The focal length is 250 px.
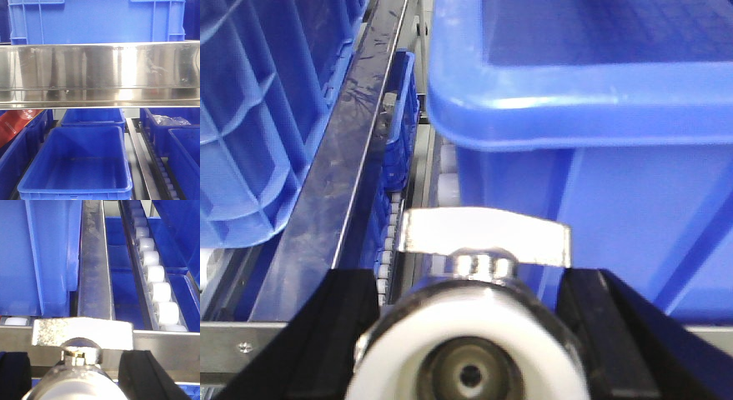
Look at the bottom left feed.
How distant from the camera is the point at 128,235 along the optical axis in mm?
434

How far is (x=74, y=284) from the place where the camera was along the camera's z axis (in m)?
0.27

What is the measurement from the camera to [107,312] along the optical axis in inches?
10.59

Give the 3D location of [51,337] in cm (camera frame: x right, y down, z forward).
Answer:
(-2.1, 1.7, 11.0)

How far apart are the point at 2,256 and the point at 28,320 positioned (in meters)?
0.09

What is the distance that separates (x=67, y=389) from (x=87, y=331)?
3.5 cm

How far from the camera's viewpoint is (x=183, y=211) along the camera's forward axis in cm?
40.3

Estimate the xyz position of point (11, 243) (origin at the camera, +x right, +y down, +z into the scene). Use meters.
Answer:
(-0.074, -0.047, 0.206)

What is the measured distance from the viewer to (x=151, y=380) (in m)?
0.09

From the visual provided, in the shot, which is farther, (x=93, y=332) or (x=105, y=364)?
(x=105, y=364)

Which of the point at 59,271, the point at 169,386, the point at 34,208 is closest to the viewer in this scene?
the point at 169,386

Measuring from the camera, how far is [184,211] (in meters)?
0.40

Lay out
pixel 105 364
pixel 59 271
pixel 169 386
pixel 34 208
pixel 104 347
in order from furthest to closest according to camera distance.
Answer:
pixel 105 364 → pixel 59 271 → pixel 34 208 → pixel 104 347 → pixel 169 386

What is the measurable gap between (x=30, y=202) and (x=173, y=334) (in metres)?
0.17

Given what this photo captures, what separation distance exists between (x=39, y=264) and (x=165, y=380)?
16.2 centimetres

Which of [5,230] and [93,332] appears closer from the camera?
[93,332]

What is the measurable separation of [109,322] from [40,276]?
13.2cm

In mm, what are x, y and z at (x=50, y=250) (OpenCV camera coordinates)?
(-42, -43, 213)

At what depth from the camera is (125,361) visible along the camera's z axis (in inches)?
3.99

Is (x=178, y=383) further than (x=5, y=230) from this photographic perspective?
Yes

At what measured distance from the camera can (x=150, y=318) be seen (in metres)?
0.30

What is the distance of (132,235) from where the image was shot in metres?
0.41

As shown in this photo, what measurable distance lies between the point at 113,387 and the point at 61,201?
0.470 ft
